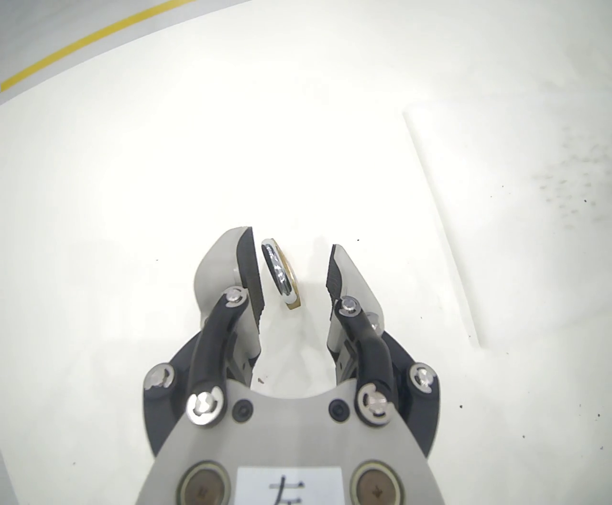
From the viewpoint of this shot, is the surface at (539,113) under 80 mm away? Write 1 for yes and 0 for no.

0

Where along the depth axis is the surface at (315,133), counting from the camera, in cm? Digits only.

19.3

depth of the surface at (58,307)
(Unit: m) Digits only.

0.175

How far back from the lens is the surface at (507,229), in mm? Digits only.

173

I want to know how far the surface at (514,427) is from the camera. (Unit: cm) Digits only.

15.1

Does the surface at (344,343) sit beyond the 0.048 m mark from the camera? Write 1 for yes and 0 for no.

1

